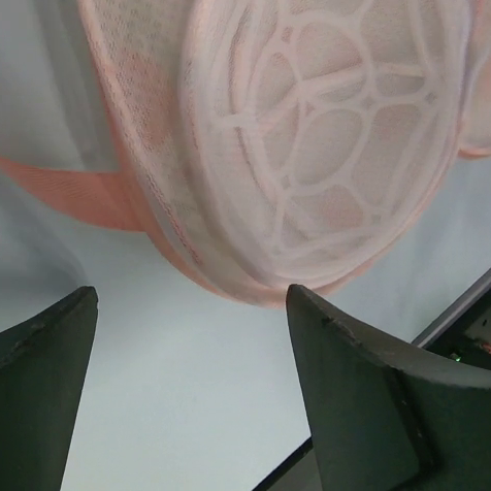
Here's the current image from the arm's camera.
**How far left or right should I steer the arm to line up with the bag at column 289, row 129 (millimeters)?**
41 right

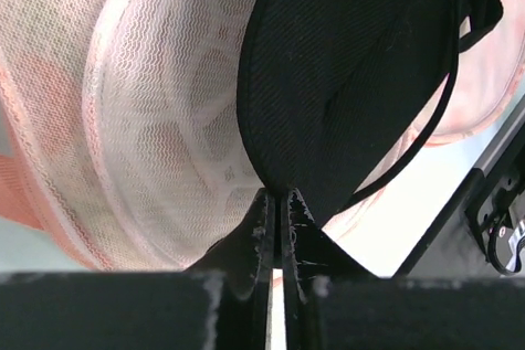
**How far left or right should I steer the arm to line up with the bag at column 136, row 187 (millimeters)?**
48 left

